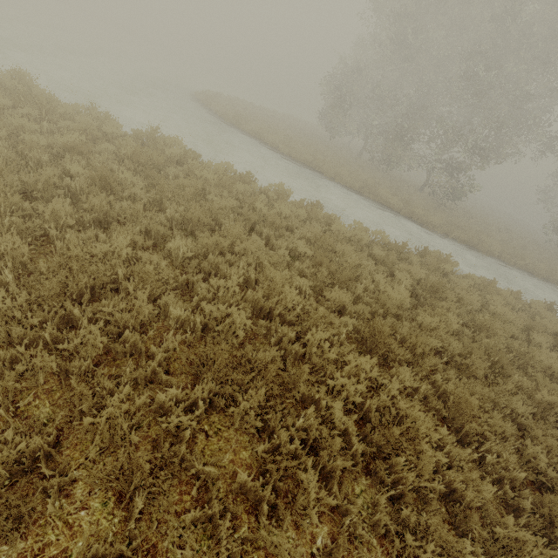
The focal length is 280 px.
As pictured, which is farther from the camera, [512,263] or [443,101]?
[443,101]

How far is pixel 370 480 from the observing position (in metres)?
3.31

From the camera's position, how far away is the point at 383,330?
4.66 metres

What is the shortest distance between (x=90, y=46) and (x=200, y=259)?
106ft

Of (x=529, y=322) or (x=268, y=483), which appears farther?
(x=529, y=322)

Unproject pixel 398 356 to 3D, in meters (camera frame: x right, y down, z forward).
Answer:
(2.13, 1.38, 5.00)

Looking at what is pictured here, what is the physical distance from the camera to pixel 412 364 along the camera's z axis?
541 cm

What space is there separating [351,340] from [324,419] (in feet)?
5.08

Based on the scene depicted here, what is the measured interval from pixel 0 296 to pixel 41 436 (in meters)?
1.43

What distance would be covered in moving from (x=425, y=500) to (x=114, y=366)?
3.94 m

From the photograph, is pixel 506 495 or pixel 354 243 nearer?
pixel 506 495

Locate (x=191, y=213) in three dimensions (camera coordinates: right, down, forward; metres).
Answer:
(-1.85, -1.39, 5.90)

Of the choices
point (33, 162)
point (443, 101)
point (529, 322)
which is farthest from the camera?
point (443, 101)

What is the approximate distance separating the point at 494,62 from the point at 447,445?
22.7 metres

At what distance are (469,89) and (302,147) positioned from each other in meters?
11.0

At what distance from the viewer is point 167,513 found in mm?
2426

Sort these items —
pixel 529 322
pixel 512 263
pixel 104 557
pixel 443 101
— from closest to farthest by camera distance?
pixel 104 557 → pixel 529 322 → pixel 512 263 → pixel 443 101

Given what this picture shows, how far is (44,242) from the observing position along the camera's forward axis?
434cm

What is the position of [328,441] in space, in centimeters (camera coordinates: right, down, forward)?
(57, 188, 323)

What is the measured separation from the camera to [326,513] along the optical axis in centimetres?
288
